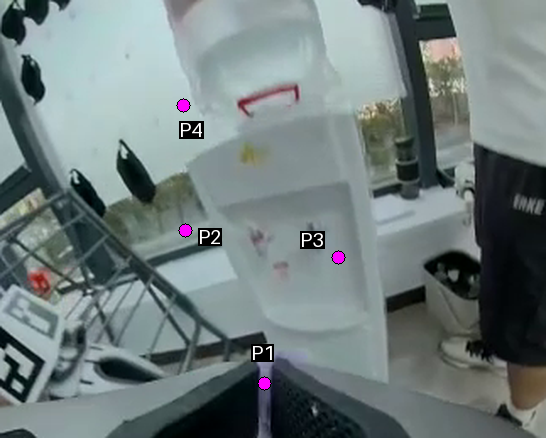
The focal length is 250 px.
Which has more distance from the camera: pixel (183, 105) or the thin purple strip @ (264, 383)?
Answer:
pixel (183, 105)
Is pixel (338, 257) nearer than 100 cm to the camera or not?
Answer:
yes
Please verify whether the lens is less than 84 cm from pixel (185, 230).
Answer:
no
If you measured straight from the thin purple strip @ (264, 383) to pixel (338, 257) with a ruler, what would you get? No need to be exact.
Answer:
~40 cm
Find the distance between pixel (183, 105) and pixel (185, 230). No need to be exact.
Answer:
~57 cm
